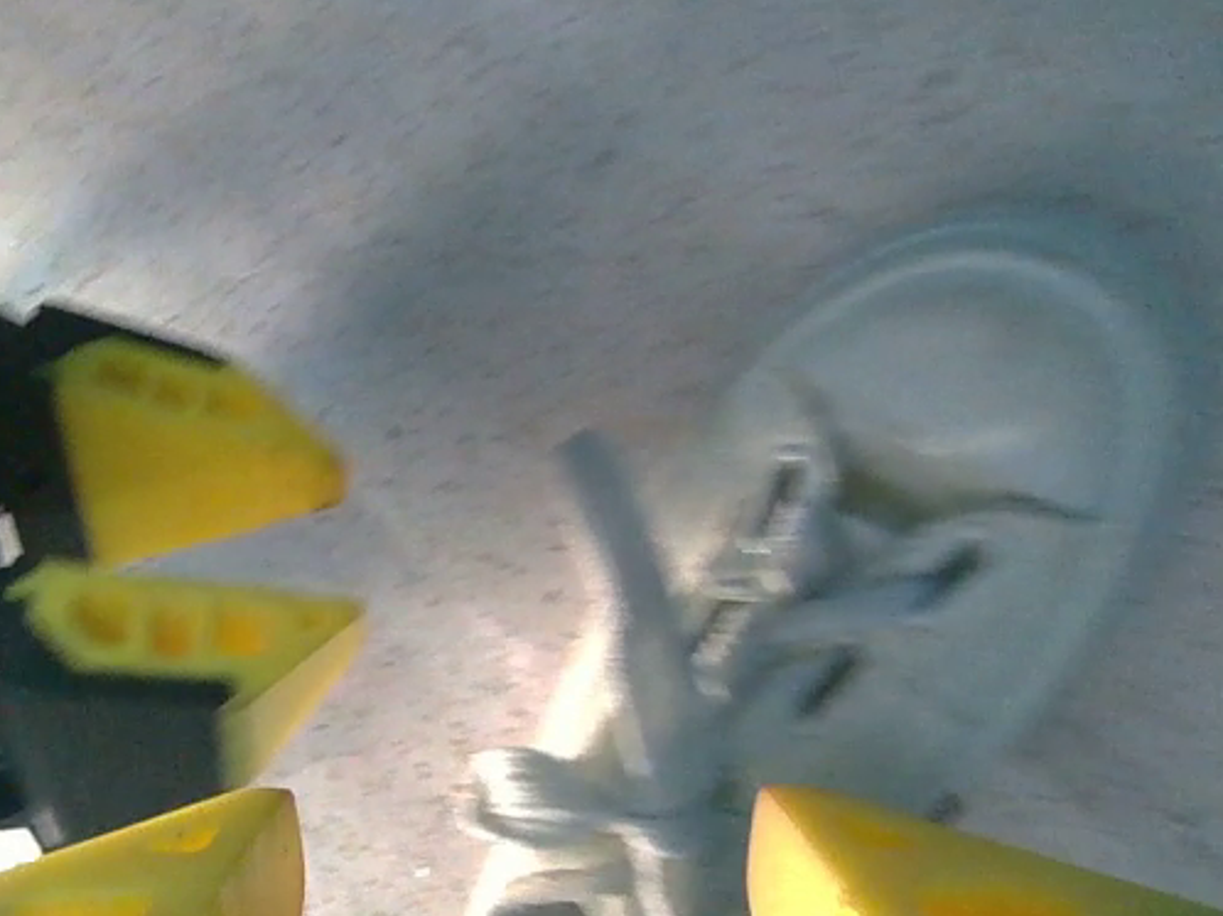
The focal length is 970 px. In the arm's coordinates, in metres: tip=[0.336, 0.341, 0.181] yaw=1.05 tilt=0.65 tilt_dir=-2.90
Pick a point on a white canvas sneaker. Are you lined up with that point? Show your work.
White canvas sneaker: at (907, 519)
Spot straight below the gripper: (773, 650)
Gap right in the picture: about 0.023 m
Gap up in the picture: about 0.025 m
Picture right, in the arm's axes = (cos(yaw), sin(yaw)) = (cos(1.05), sin(1.05)) = (0.498, 0.867)
Picture up, in the arm's axes = (-sin(yaw), cos(yaw)) = (-0.867, 0.498)
Move = gap right * picture right + gap up * picture up = 0.023 * (0.498, 0.867) + 0.025 * (-0.867, 0.498) = (-0.010, 0.032) m
Target = tip + move = (0.336, 0.341) + (-0.010, 0.032) = (0.326, 0.373) m
Distance to move = sqrt((-0.010)^2 + 0.032^2) = 0.034 m
Lined up (within 0.02 m)? 0.034 >= 0.02, so no
